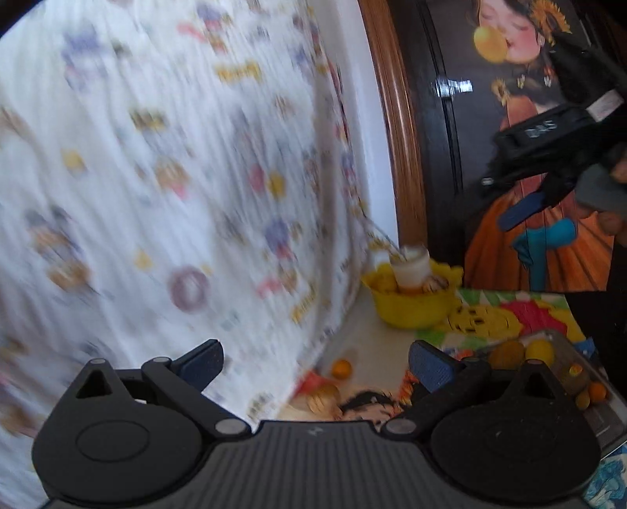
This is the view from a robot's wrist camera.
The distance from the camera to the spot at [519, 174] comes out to 6.1 inches.
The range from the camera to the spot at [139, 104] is 6.9 inches.
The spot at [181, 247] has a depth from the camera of 8.3 inches.
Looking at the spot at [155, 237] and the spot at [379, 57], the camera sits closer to the spot at [155, 237].
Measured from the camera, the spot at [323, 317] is 18.3 inches away.
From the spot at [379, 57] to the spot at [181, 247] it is 26.7 inches.
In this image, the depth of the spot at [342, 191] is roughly 20.1 inches.
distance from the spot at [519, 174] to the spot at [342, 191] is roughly 14.8 inches
